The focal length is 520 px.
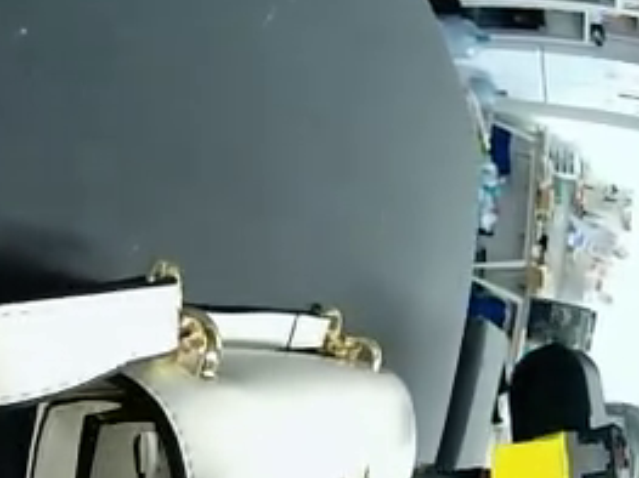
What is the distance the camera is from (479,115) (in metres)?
4.171

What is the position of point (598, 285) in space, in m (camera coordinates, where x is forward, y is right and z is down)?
(4.186, 2.555, 0.238)

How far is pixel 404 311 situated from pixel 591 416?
0.579 feet

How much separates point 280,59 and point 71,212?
0.431 ft

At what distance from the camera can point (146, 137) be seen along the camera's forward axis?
0.497 ft

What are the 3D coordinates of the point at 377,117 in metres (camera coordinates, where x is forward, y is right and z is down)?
(0.339, 0.041, -0.082)

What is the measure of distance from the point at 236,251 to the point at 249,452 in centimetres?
9.3

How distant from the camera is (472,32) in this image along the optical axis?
132.92 inches

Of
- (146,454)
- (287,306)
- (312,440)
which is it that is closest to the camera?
(146,454)

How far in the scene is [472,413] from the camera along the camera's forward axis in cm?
107.8

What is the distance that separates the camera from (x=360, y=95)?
31.1 centimetres

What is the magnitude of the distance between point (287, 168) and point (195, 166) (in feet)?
0.213

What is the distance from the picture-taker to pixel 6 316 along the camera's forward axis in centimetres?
7.5

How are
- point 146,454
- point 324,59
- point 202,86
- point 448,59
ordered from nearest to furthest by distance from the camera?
point 146,454 → point 202,86 → point 324,59 → point 448,59

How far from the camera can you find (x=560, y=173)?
174.46 inches

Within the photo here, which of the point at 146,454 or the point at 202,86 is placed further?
the point at 202,86

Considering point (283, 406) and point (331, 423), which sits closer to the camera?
point (283, 406)

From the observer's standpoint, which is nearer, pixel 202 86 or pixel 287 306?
pixel 202 86

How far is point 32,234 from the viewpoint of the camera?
0.378 ft

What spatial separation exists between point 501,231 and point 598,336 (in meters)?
1.259

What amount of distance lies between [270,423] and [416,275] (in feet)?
1.090

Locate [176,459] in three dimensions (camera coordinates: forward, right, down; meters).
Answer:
(0.098, -0.030, 0.046)

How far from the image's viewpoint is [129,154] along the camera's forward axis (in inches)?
5.73
